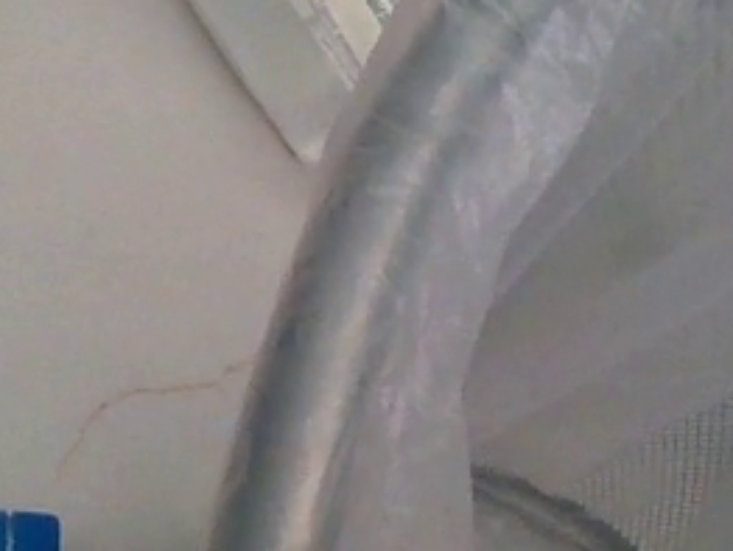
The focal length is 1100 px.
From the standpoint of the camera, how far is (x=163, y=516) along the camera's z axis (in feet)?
1.119

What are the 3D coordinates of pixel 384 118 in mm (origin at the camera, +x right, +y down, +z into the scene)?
(1, -12, 87)

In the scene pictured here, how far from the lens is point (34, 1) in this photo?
0.397 metres

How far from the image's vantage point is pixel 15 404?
1.108 ft

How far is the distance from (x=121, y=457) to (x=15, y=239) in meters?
0.081

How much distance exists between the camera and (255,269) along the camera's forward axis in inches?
15.22

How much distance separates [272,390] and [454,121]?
2.6 centimetres

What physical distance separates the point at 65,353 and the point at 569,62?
285 millimetres

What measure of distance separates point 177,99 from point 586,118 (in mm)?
324

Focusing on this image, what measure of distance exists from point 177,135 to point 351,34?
0.074 m

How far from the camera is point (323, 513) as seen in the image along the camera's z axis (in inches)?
2.83

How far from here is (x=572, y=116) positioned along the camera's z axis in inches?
3.63

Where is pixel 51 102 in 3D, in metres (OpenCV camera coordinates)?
(-0.110, -0.061, 0.384)

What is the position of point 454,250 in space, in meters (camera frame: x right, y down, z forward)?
(0.007, -0.002, 0.084)

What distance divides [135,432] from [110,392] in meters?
0.015

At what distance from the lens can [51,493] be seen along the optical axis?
0.331 metres

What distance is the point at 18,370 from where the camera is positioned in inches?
13.46

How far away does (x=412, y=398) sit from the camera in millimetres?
79
